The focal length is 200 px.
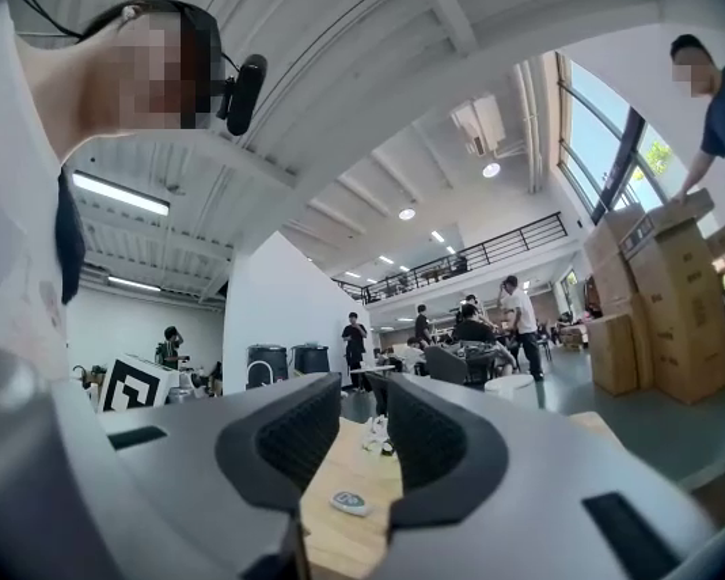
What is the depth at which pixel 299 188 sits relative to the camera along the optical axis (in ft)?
5.76

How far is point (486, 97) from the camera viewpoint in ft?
8.60

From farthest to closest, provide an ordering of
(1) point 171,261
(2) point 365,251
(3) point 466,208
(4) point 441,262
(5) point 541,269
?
(2) point 365,251 > (4) point 441,262 > (3) point 466,208 > (5) point 541,269 > (1) point 171,261

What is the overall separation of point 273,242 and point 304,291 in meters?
1.14

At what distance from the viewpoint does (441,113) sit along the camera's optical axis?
11.589ft

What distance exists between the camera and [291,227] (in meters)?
6.58

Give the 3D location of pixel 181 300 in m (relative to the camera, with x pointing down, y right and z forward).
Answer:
(0.322, -4.074, 3.736)

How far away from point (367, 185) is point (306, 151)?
4.78 meters

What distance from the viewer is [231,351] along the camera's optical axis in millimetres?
2404

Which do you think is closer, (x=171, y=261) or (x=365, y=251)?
(x=171, y=261)

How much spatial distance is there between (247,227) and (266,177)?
3.595 feet

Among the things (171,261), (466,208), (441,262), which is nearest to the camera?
(171,261)

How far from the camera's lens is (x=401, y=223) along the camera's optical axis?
7312 mm

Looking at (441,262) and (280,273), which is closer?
(280,273)

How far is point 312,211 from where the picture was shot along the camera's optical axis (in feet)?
20.36

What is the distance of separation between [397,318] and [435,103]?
6.76 m

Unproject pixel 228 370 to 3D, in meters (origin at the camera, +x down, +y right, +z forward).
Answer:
(1.063, -1.712, 2.307)

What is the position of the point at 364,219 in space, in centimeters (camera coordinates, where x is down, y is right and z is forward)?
(-263.7, 8.1, 737.4)

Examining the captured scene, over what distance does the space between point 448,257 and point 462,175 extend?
2614mm

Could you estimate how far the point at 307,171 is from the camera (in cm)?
167.7

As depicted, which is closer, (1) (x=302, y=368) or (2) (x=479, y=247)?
(1) (x=302, y=368)

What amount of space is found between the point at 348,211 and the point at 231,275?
16.640ft

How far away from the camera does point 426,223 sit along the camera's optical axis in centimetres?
668.2
